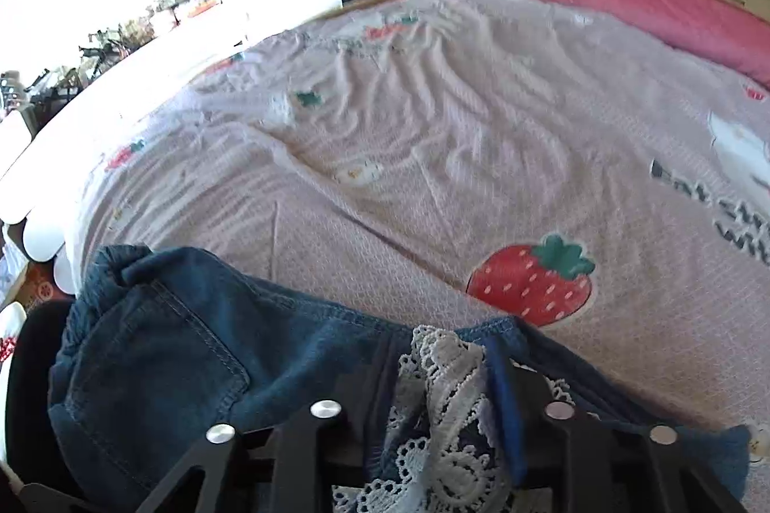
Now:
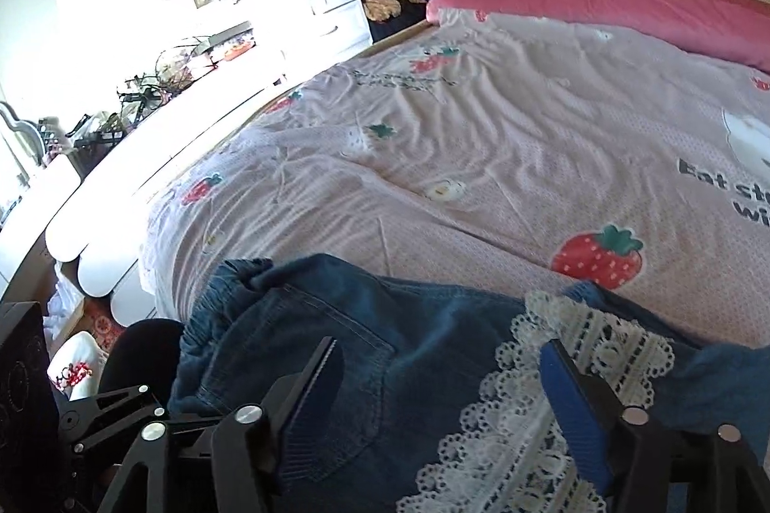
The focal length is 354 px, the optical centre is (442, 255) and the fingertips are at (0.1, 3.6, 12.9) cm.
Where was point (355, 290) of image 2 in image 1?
[215, 299]
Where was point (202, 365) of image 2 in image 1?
[70, 369]
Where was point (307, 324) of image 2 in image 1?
[167, 333]
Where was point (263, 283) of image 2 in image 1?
[133, 277]
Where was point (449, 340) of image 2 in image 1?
[307, 379]
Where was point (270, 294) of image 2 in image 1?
[133, 292]
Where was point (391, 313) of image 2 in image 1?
[254, 331]
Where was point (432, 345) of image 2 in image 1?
[287, 382]
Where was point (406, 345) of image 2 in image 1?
[263, 376]
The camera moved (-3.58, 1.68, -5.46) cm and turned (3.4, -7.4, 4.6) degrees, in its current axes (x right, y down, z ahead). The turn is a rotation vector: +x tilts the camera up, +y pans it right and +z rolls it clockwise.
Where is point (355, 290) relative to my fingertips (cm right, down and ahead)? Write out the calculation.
Match in image 1: (215, 299)
Lens distortion: too large to triangulate
Depth ≈ 21.4 cm
Right of the camera = (x - centre x) · depth / focal length = (355 - 442) · 21.4 / 354 = -5.3 cm
Down from the camera = (y - centre y) · depth / focal length = (290 - 255) · 21.4 / 354 = 2.1 cm
Offset = (right, down, depth) - fingertips = (-5.3, 2.1, 21.4) - (0.1, 3.6, 12.9) = (-5.4, -1.5, 8.5) cm
If I closed now, would that point be between the fingertips? no
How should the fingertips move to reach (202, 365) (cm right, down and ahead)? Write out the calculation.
Match in image 1: (70, 369)
Lens distortion: too large to triangulate
Depth ≈ 18.2 cm
Right of the camera ≈ -15.5 cm
Down from the camera ≈ 7.1 cm
Offset = (right, down, depth) - fingertips = (-15.5, 7.1, 18.2) - (0.1, 3.6, 12.9) = (-15.6, 3.5, 5.3) cm
If I closed now, would that point be between the fingertips? no
